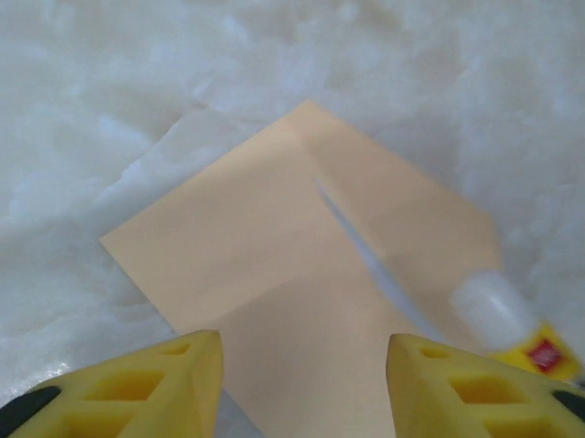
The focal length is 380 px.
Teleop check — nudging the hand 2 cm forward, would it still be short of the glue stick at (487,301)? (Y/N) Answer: Y.
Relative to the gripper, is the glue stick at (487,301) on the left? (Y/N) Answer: N.
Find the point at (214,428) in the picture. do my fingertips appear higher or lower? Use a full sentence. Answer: The fingertips are higher in the picture.
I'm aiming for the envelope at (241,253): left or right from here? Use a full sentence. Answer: Compared with the jaws, the envelope at (241,253) is off to the left.
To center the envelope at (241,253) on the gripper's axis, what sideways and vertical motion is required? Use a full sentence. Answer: In the tool frame, pointing the fingers straight at the envelope at (241,253) calls for a shift of 3.1 cm left and 2.7 cm down.
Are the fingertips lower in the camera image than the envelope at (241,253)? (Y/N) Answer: Y.
